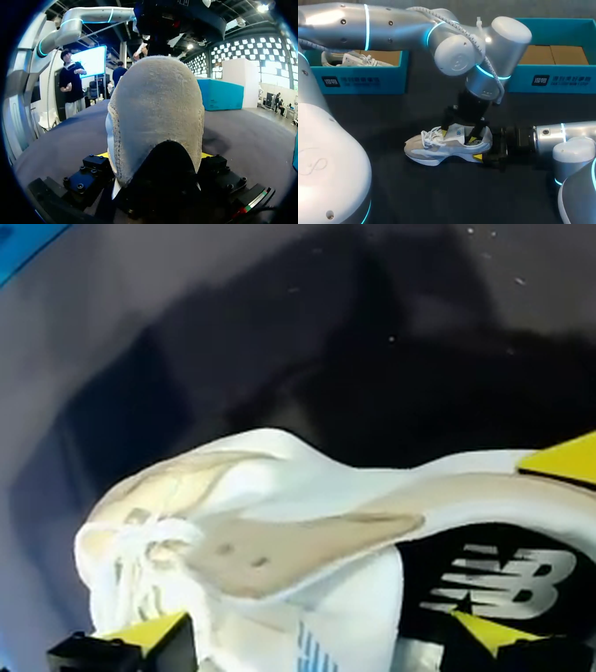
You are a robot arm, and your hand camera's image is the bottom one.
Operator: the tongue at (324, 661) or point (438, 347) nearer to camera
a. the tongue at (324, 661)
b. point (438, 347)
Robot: a
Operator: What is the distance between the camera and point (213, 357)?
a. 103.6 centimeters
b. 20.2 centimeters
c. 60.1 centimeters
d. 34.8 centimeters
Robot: b
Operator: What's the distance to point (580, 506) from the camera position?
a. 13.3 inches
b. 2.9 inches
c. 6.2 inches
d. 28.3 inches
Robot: b
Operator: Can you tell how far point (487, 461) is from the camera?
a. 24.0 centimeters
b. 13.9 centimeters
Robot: b
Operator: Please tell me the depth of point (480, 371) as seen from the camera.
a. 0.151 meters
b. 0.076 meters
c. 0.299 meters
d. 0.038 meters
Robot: a
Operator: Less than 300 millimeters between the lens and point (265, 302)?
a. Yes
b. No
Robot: a
